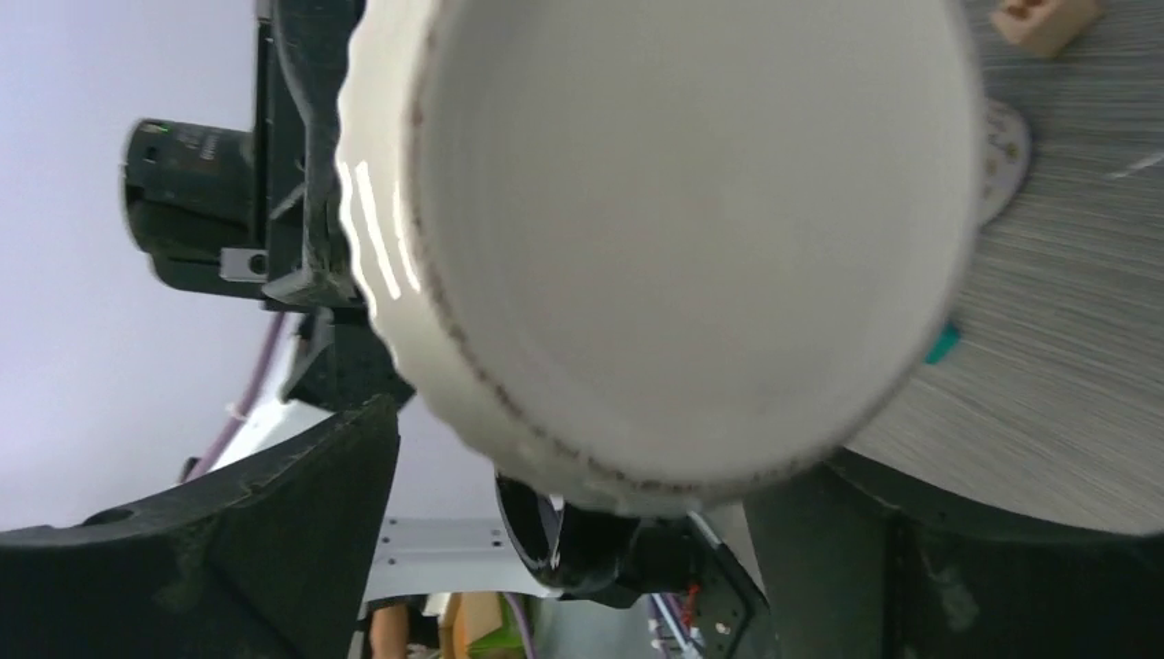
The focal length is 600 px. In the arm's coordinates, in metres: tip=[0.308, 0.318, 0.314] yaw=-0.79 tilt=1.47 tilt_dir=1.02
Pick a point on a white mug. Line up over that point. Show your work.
White mug: at (604, 323)
Going straight down, the gripper lands: right of the picture
Gap right in the picture ≈ 0.076 m, ignoring height (the point only appears left of the landing spot because of the viewpoint)
Gap up in the picture ≈ -0.016 m
Picture right, in the arm's axes = (cos(yaw), sin(yaw)) = (cos(-0.79), sin(-0.79)) = (0.704, -0.710)
Picture up, in the arm's axes = (-sin(yaw), cos(yaw)) = (0.710, 0.704)
Move = gap right × picture right + gap up × picture up = 0.076 × (0.704, -0.710) + (-0.016) × (0.710, 0.704) = (0.042, -0.065) m
Target = tip + move = (0.308, 0.318) + (0.042, -0.065) = (0.350, 0.253) m
Length of the move = √(0.042² + (-0.065)²) = 0.077 m
Lined up before moving (within 0.02 m)? 0.077 ≥ 0.02, so no
